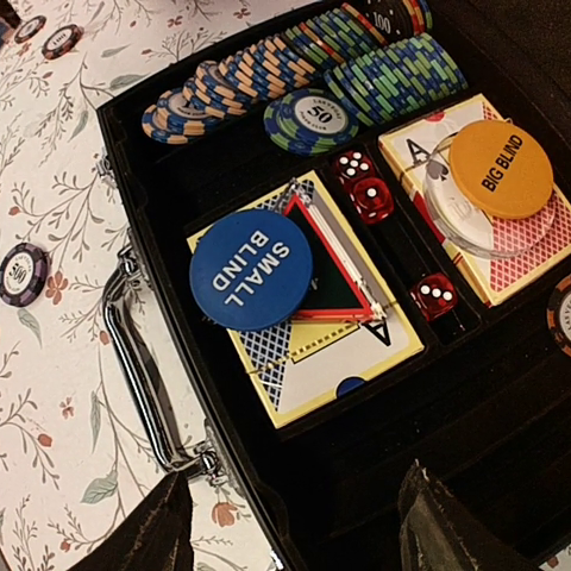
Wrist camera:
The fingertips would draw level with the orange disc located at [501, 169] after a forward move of 9.2 centimetres.
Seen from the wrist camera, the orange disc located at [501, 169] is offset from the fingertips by 8.6 centimetres to the right.
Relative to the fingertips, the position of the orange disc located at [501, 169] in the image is higher.
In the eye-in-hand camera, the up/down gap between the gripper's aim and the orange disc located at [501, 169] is 6.6 centimetres up.
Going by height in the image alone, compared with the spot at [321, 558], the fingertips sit higher.
